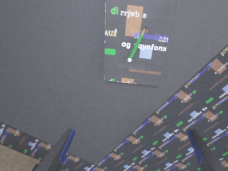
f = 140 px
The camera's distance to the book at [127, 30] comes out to 341 mm.
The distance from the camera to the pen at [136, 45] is 347 mm.
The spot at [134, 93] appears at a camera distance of 457 mm.
